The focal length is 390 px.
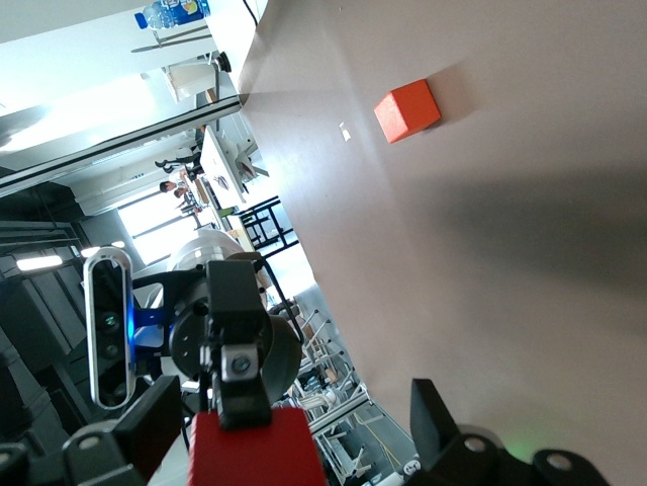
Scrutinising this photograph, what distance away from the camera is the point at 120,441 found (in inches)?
4.43

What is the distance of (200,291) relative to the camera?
0.252m

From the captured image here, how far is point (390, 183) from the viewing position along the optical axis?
0.604 m

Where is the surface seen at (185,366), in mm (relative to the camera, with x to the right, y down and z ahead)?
(-90, 77, 248)

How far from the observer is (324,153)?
0.793 meters

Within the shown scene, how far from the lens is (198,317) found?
0.244 meters

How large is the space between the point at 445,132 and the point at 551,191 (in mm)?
141

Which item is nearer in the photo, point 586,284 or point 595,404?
point 586,284

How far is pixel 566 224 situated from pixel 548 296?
0.304 ft

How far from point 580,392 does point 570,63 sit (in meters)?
0.334

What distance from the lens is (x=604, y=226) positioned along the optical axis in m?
0.315

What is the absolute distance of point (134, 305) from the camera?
0.269 meters

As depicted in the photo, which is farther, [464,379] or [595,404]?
[464,379]

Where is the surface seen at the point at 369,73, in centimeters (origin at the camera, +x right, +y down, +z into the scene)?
(5.9, -23.2, 52.9)

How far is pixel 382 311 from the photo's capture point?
860mm

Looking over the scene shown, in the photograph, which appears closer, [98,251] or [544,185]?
[98,251]

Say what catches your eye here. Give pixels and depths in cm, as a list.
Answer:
- red block (253,454): 13.7 cm

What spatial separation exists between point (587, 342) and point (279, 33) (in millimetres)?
706
